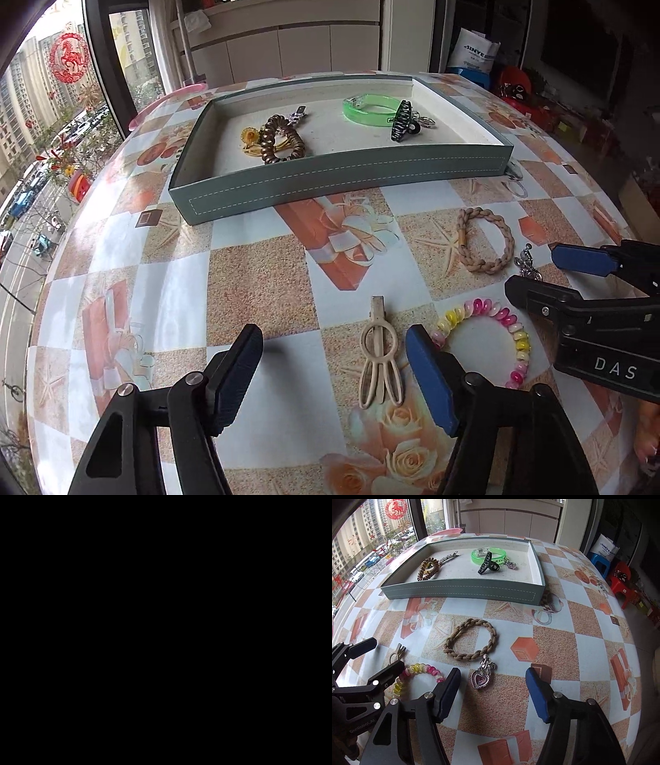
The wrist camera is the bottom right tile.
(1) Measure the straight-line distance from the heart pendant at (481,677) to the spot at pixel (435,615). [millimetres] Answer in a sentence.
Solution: The spot at pixel (435,615) lies at a distance from the heart pendant at (481,677) of about 107 mm.
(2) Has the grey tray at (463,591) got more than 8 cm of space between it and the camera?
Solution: yep
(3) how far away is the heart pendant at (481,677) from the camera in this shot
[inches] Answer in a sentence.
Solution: The depth of the heart pendant at (481,677) is 5 in.
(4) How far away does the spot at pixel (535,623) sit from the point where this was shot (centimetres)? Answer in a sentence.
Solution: The estimated depth of the spot at pixel (535,623) from the camera is 15 cm.
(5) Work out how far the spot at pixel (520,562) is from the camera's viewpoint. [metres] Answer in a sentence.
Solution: Measured from the camera, the spot at pixel (520,562) is 0.23 m away.
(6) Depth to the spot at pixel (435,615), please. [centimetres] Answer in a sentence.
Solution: The distance between the lens and the spot at pixel (435,615) is 16 cm.
